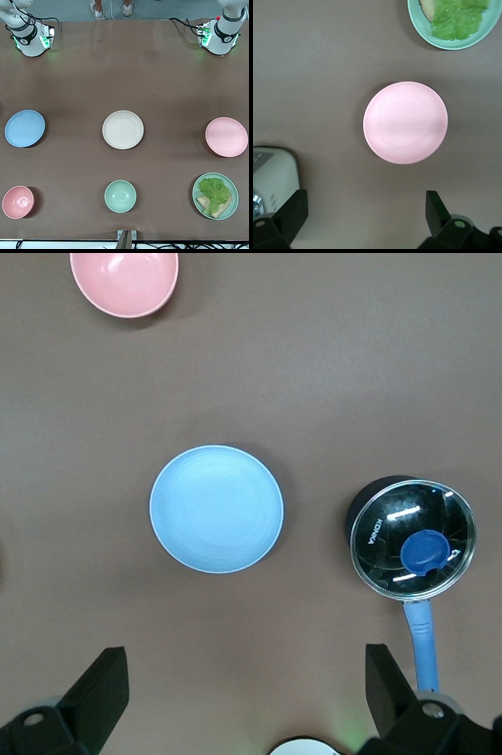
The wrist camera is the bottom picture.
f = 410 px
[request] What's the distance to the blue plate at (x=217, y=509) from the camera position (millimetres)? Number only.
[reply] 630
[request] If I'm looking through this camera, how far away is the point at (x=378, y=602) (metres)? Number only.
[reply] 0.640
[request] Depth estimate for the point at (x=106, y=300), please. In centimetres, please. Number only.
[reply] 55.7
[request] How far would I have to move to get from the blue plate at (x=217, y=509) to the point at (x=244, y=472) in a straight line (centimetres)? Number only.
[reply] 7.2
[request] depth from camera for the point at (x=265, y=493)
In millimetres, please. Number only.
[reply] 620
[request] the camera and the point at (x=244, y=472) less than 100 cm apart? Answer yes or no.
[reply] yes
